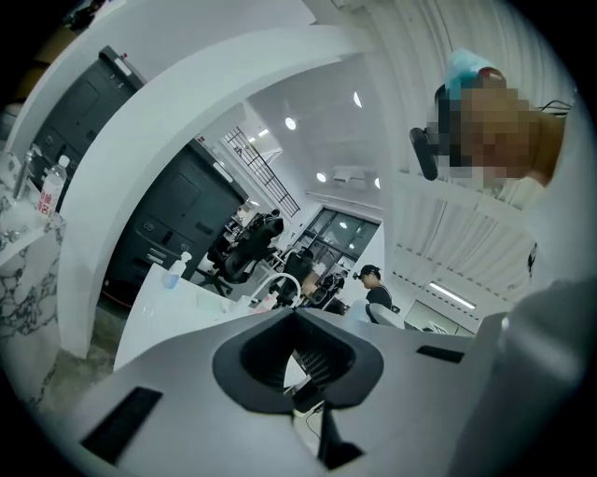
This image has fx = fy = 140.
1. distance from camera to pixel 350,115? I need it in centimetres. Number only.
311
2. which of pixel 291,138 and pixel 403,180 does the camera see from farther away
pixel 291,138
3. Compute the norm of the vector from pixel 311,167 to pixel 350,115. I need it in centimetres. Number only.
312
